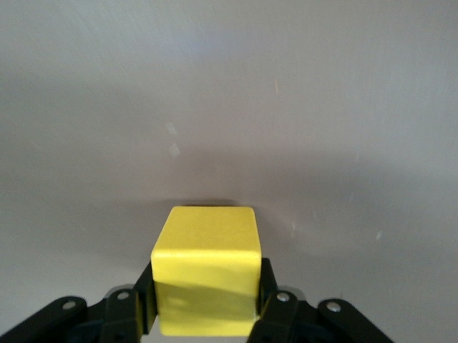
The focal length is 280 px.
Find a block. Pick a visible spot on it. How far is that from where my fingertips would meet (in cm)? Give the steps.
Where the fingertips would meet: at (212, 273), depth: about 16.4 cm
Block: at (205, 255), depth: about 12.4 cm
Forward = object depth - fingertip depth = 12.4 - 16.4 = -4.0 cm
Right of the fingertips: about 0.0 cm
Down from the fingertips: about -2.3 cm
Straight-line distance = sqrt(forward^2 + right^2 + down^2) = sqrt((-4.0)^2 + 0.0^2 + (-2.3)^2) = 4.6 cm
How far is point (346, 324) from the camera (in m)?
0.10
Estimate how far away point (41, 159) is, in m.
0.18
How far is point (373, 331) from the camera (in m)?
0.09
